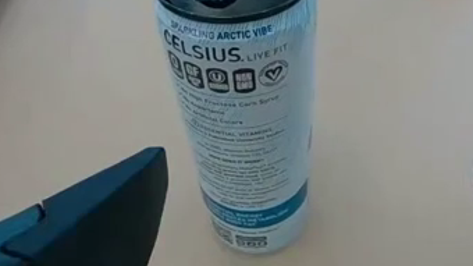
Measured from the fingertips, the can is 5 centimeters away.
